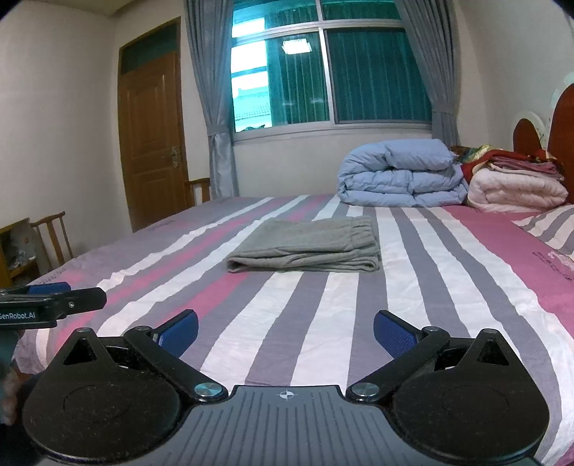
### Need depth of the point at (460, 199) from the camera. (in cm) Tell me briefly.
From the viewpoint of this photo, the point at (460, 199) is 89.3 cm away.

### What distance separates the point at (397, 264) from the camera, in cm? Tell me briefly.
The camera is separated from the point at (397, 264) by 47.0 cm.

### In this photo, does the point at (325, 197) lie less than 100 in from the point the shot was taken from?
yes

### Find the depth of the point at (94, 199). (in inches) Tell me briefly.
Seen from the camera, the point at (94, 199) lies at a depth of 78.1 in.

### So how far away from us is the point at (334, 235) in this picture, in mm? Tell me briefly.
From where the picture was taken, the point at (334, 235) is about 533 mm away.

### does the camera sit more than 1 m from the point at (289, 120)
yes

